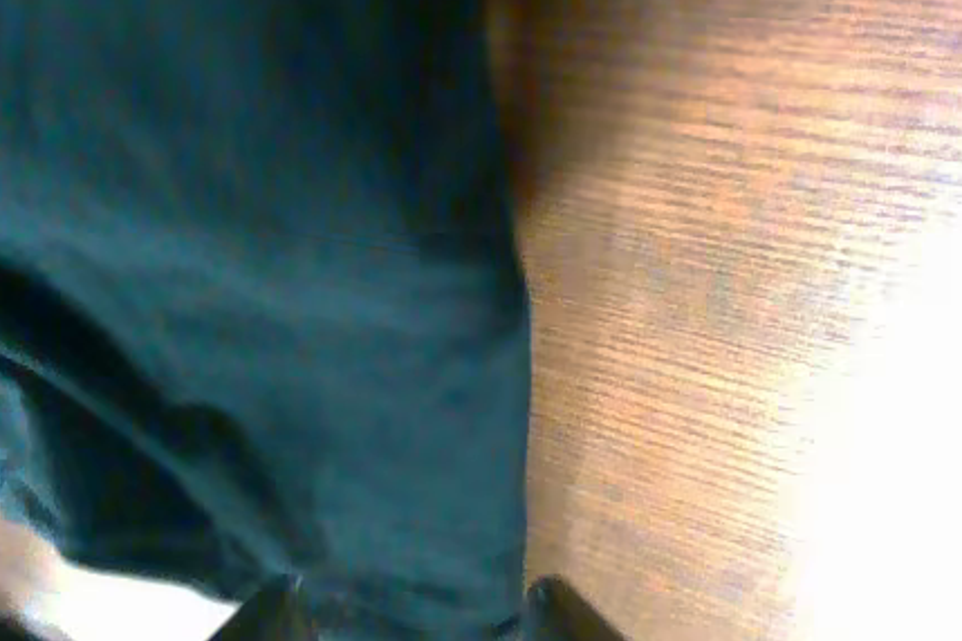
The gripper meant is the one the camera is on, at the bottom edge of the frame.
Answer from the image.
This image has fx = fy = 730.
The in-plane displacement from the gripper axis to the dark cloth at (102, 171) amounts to 5 centimeters to the left and 5 centimeters up.
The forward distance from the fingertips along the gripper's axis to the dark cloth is 5 centimeters.
